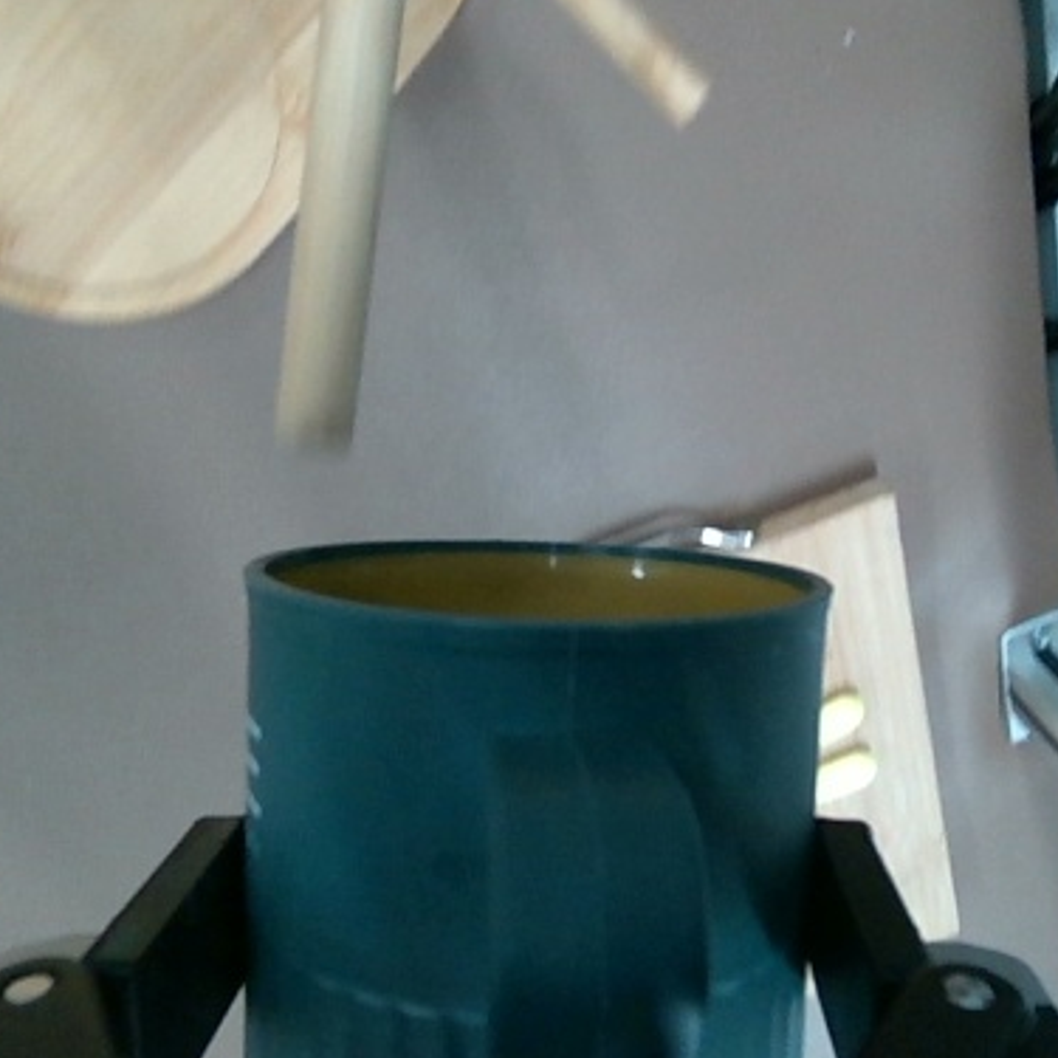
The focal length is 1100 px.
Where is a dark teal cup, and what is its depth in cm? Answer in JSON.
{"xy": [529, 830], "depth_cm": 10.1}
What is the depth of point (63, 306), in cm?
35.3
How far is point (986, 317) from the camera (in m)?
0.459
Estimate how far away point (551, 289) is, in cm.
40.4
